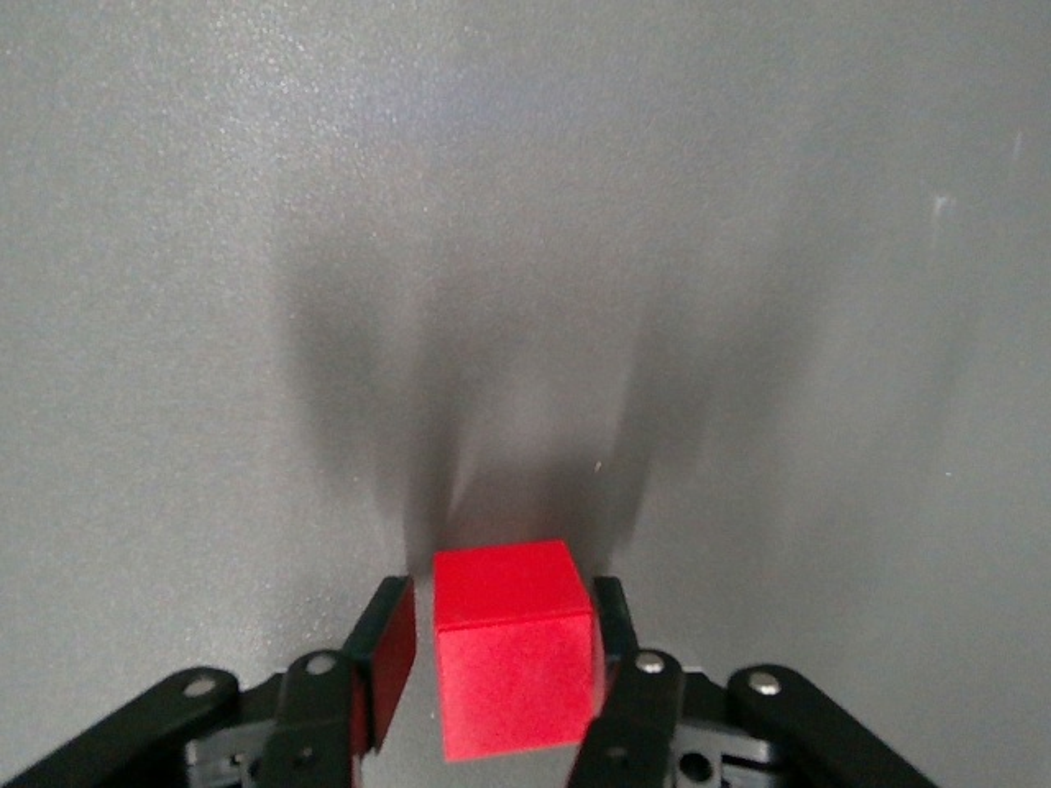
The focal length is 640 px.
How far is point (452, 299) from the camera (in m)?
0.15
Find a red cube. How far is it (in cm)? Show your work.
Location: (516, 649)
Edges: (507, 546), (528, 750)
Span in the image = sqrt((528 - 507)^2 + (750 - 546)^2) = 205 px
True span ≈ 4.7 cm
Depth = focal length * true span / span in the image = 640 * 4.7 / 205 = 14.7 cm
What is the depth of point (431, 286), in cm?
15.1
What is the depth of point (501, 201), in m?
0.15
